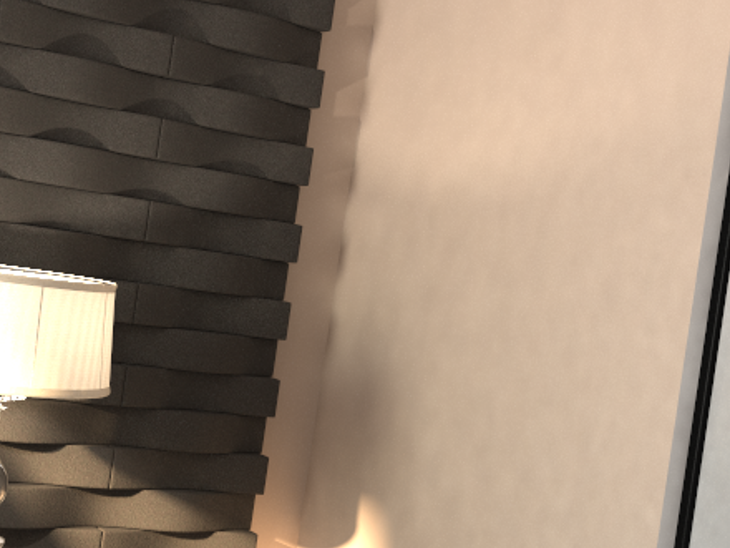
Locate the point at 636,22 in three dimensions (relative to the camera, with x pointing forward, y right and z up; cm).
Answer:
(292, 55, 51)

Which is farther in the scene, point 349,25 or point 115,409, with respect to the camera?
point 349,25

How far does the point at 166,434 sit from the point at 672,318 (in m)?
1.48

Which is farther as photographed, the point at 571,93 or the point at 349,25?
the point at 349,25

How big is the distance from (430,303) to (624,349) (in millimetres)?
778

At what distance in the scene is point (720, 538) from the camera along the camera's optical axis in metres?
2.58

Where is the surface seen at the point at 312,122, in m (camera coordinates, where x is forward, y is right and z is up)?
(3.90, -0.13, 0.40)

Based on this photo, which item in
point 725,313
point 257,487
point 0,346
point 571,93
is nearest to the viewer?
point 725,313

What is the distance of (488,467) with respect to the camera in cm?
319

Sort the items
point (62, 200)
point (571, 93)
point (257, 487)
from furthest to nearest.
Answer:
point (257, 487), point (62, 200), point (571, 93)

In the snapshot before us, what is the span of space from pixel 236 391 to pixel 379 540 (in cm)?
54

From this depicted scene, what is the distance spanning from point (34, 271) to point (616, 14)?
1367mm

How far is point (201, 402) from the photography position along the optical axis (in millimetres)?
3754

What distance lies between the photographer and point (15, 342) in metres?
2.89

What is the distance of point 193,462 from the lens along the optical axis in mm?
3756

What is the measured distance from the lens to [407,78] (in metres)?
3.75

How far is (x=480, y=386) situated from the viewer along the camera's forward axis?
326cm

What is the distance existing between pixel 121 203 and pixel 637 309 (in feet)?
4.51

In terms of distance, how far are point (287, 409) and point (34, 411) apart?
69 cm

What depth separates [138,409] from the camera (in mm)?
3676

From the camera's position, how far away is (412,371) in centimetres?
354

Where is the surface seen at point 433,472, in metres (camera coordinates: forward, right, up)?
(3.39, 0.16, -0.46)
